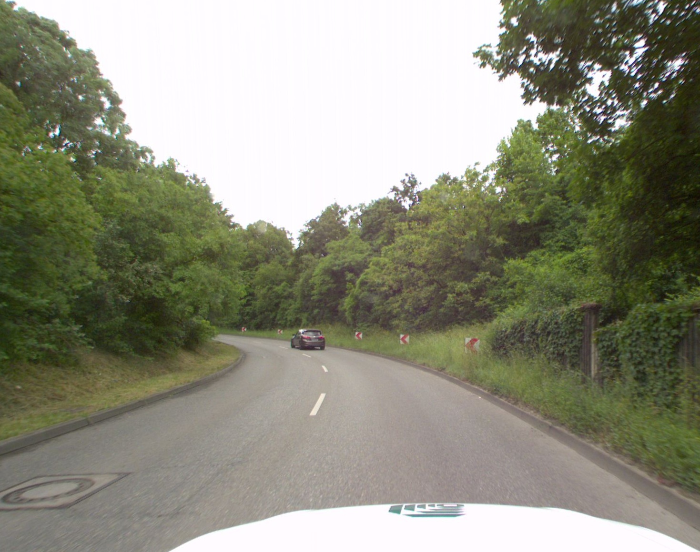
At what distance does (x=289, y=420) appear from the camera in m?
8.14

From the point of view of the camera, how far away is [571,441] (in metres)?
5.39

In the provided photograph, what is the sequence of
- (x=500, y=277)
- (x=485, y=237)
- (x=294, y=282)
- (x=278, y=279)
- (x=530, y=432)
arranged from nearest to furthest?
1. (x=530, y=432)
2. (x=500, y=277)
3. (x=485, y=237)
4. (x=294, y=282)
5. (x=278, y=279)

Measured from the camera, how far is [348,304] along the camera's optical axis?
135ft

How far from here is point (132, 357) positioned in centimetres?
1494

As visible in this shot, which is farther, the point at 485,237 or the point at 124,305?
the point at 485,237

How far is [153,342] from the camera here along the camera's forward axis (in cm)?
1525

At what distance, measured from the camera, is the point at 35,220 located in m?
8.23

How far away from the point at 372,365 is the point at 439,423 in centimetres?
1263

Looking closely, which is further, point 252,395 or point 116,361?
point 116,361

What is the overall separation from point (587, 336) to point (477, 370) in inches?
153

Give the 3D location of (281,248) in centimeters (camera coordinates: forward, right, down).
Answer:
(7101, -945, -372)

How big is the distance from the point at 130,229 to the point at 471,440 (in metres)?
12.4

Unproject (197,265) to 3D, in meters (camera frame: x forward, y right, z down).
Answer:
(16.58, -4.95, -0.25)

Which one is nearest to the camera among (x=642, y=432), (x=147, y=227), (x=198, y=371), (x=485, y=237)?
(x=642, y=432)

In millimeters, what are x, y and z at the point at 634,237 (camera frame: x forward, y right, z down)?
(8449, 5586, -775)

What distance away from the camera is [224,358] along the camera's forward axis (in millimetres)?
22000

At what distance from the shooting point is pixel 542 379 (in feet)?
26.2

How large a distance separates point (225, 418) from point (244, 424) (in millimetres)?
726

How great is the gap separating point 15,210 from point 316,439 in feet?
19.6

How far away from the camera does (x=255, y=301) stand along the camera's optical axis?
207ft

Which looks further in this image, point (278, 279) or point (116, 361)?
point (278, 279)

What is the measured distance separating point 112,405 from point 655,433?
937 cm
